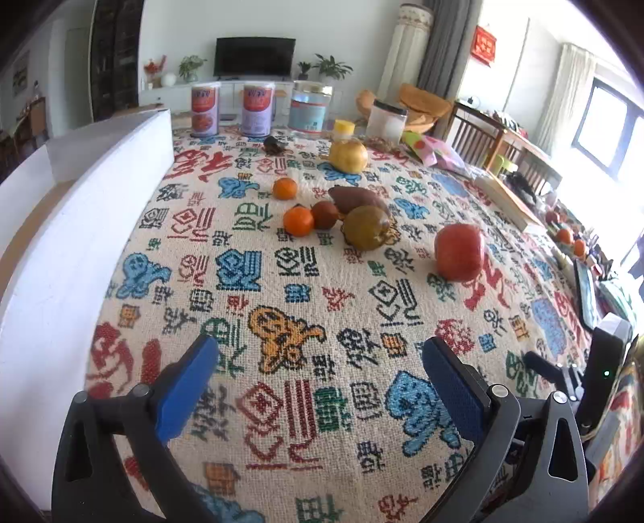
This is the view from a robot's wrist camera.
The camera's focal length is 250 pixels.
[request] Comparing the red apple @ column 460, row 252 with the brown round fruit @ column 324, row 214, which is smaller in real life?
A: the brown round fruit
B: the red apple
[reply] A
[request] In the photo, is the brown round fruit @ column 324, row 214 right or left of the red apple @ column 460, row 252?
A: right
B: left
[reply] B
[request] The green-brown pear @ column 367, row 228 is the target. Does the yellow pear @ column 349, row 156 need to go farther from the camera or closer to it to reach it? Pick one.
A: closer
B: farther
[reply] A
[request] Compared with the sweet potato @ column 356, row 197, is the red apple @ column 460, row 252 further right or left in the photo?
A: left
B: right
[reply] B
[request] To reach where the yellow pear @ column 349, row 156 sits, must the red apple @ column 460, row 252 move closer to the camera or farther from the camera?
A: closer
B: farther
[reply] B
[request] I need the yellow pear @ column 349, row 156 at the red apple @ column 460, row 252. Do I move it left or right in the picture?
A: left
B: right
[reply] B
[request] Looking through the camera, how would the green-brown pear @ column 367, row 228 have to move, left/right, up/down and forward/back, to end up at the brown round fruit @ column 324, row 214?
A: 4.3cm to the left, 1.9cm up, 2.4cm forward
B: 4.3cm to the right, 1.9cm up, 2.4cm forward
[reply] A
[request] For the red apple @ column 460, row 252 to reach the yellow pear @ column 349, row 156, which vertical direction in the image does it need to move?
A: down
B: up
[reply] B
